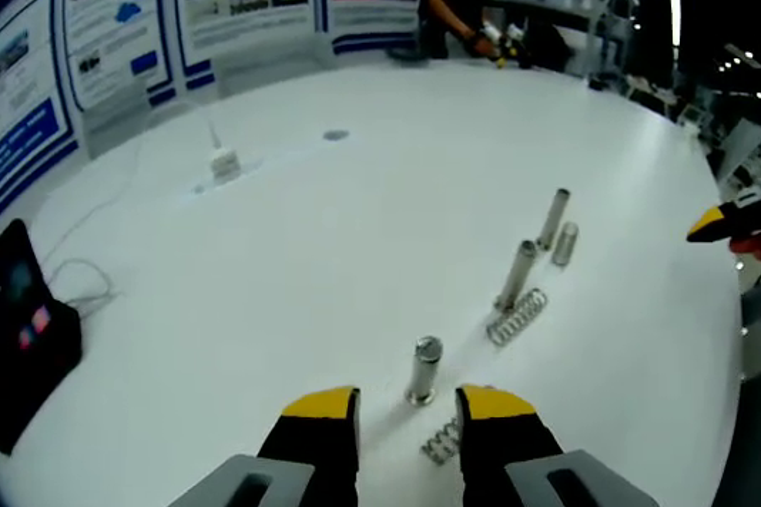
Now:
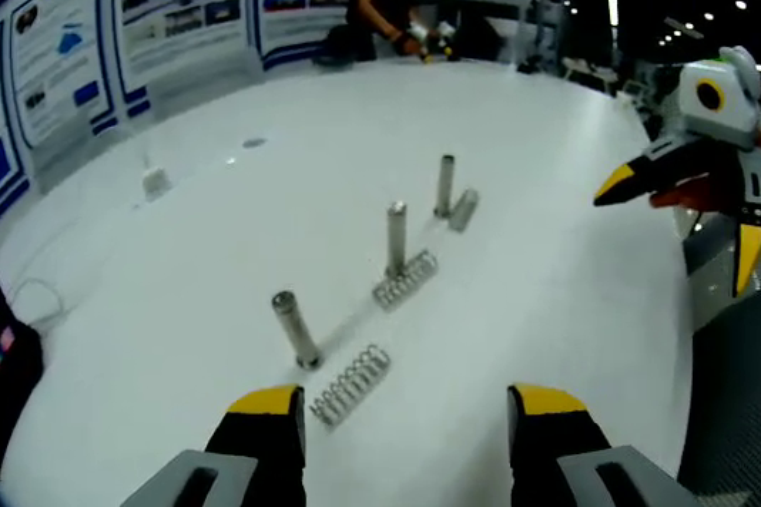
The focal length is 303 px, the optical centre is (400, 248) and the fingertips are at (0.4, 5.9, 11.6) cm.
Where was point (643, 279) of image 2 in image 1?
[708, 325]
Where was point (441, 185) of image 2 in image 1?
[550, 218]
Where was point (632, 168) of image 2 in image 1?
[722, 212]
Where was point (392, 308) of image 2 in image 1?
[504, 345]
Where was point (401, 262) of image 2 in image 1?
[514, 297]
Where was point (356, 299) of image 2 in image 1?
[467, 333]
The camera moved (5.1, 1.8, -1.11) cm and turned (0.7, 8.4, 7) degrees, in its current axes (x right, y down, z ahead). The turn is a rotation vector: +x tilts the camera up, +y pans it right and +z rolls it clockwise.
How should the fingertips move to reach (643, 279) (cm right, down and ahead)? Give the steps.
Match in image 1: (708, 325)
Lens distortion: too large to triangulate
Depth by eye ≈ 21.4 cm
Right of the camera ≈ 22.6 cm
Down from the camera ≈ 3.0 cm
Offset = (right, down, depth) - fingertips = (22.6, 3.0, 21.4) - (0.4, 5.9, 11.6) = (22.2, -2.9, 9.8) cm
Between the fingers? no
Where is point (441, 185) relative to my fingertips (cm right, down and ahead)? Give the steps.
Match in image 1: (550, 218)
Lens distortion: too large to triangulate
Depth by eye ≈ 25.4 cm
Right of the camera = (x - centre x) · depth / focal length = (441 - 400) · 25.4 / 303 = 3.4 cm
Down from the camera = (y - centre y) · depth / focal length = (185 - 248) · 25.4 / 303 = -5.3 cm
Offset = (right, down, depth) - fingertips = (3.4, -5.3, 25.4) - (0.4, 5.9, 11.6) = (3.0, -11.2, 13.8) cm
Between the fingers? no
